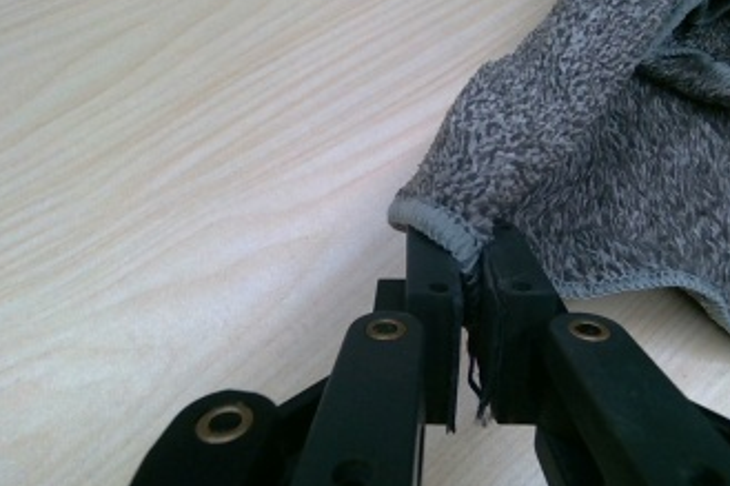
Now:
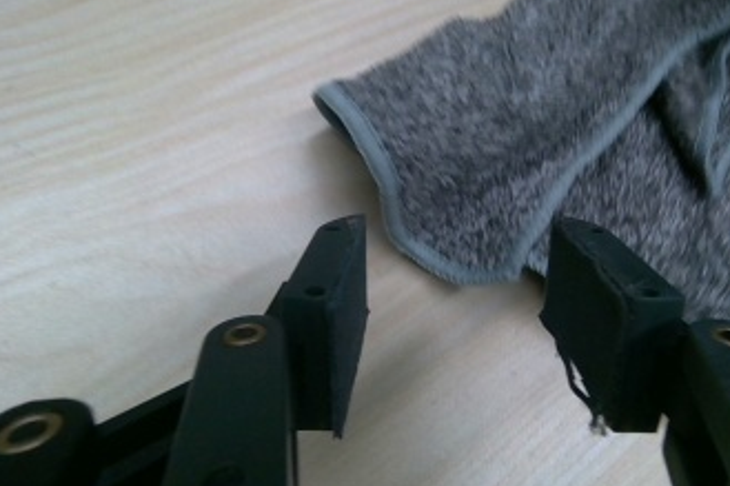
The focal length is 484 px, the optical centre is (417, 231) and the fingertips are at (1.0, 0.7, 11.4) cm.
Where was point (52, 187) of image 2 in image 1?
[16, 294]
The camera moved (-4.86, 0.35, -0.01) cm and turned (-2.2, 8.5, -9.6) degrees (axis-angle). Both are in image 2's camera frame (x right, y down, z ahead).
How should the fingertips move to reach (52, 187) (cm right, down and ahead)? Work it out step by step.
Match in image 1: (16, 294)
Lens distortion: small
Corrected for the turn = (16, 294) rotated by (2.2, -8.5, 9.6) degrees = (-126, 199)
Shift in x = -126 - 52 = -178 px
Pixels from centre = -126 - 417 = -543 px
Depth = (focal length * move right - pixels from centre * move ahead) / shift = (484 * (-4.86) - (-543) * (-0.01)) / (-178) = (-2352.24 - 5.43) / (-178) = -2357.67 / (-178) = 13.2 cm
Right of the camera ≈ -10.1 cm
Down from the camera ≈ -1.2 cm
From the fingertips = (right, down, depth) - fingertips = (-10.1, -1.2, 13.2) - (1.0, 0.7, 11.4) = (-11.1, -1.9, 1.8) cm
Would the fingertips close on that exact spot? no
